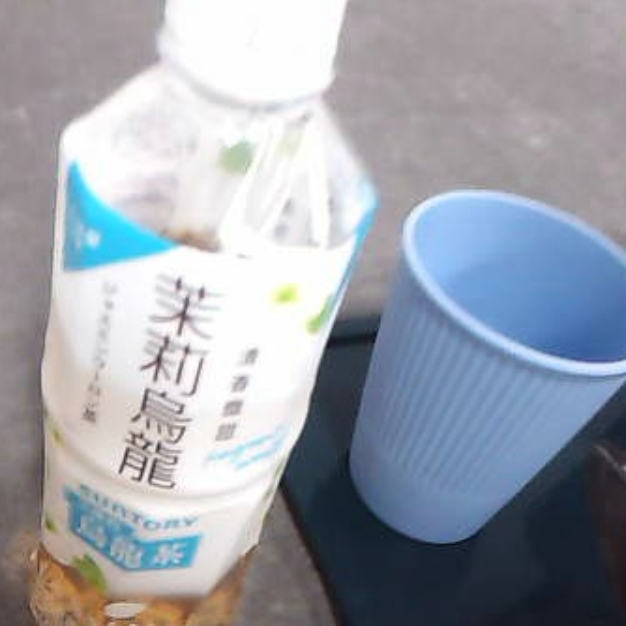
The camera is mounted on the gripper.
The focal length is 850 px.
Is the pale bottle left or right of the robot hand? left
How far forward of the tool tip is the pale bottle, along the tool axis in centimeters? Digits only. 4.2
